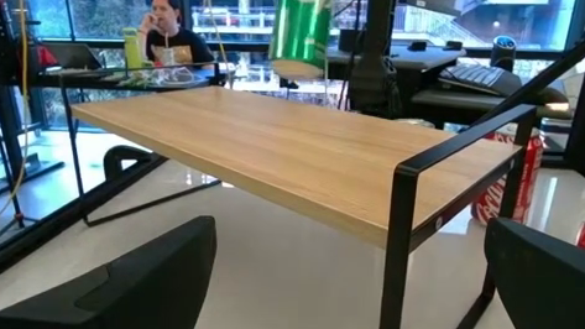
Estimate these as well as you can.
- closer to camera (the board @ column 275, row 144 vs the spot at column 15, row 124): board @ column 275, row 144
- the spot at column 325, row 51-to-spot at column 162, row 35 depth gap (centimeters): 181.3
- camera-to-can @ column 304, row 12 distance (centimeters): 43.3
